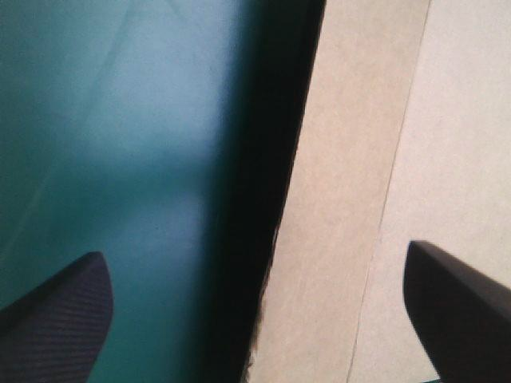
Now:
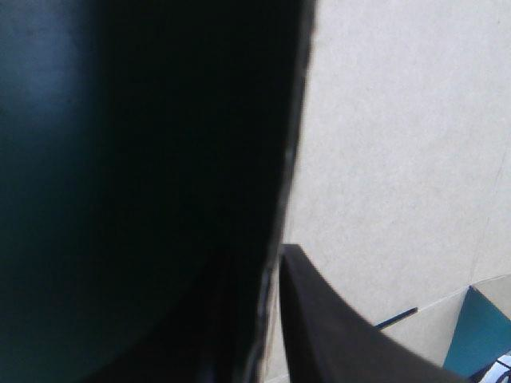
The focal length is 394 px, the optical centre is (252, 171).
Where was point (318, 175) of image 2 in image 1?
[390, 248]
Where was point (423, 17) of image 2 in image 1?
[467, 147]
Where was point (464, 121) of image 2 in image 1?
[500, 222]
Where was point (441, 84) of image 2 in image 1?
[481, 193]
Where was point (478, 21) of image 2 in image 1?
[508, 150]
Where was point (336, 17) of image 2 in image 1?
[409, 144]
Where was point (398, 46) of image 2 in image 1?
[449, 165]
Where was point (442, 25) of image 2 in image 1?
[481, 153]
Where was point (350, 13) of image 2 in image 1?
[417, 142]
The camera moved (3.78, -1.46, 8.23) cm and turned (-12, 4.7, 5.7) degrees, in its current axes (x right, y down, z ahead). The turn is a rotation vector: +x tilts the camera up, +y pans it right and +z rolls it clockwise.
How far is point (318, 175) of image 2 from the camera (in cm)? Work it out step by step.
Same point in image 1: (390, 248)
Lens distortion: small
Corrected for the turn = (390, 248) rotated by (12, -4.7, -5.7) degrees = (355, 152)
Shift in x = 355 - 318 = 37 px
Pixels from centre = 355 - 252 = 103 px
Depth = (focal length · move right - pixels from centre · move ahead) / shift = (394 · 3.78 - 103 · 8.23) / 37 = (1489.32 - 847.69) / 37 = 641.63 / 37 = 17.3 cm
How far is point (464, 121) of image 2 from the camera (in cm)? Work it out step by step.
Same point in image 1: (500, 222)
Lens distortion: small
Corrected for the turn = (500, 222) rotated by (12, -4.7, -5.7) degrees = (457, 117)
Shift in x = 457 - 464 = -7 px, too small to triangulate
Estimated depth ≈ 23.1 cm
